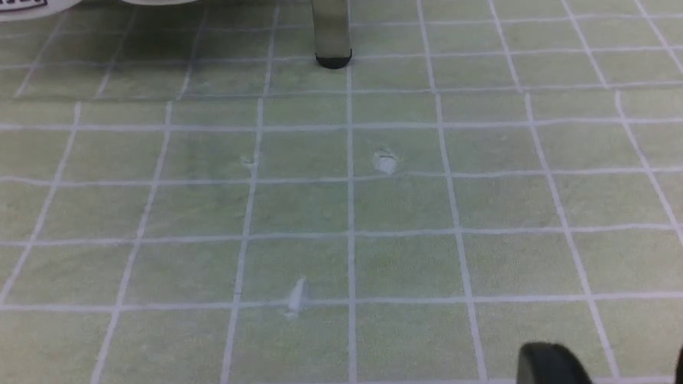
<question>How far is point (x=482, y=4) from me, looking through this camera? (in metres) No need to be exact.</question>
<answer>About 0.47 m.</answer>
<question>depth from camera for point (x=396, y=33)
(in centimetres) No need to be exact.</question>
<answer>About 44 cm.</answer>
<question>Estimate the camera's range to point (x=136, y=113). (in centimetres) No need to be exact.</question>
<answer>About 38 cm.</answer>
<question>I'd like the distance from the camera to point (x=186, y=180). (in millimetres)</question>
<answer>About 342 mm.</answer>
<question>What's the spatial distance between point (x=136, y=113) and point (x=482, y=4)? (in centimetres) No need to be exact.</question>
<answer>About 24 cm.</answer>
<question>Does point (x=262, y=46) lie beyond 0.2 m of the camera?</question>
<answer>Yes.</answer>
